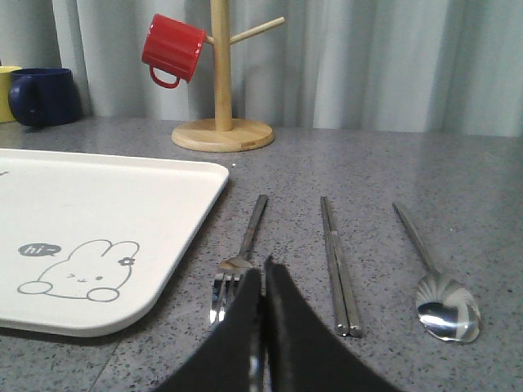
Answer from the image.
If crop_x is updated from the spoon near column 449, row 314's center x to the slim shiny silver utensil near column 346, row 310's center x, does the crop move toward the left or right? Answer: left
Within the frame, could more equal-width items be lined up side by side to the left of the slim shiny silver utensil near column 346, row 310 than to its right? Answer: yes
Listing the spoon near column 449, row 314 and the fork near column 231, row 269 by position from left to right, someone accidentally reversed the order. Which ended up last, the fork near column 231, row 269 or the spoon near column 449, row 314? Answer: the fork
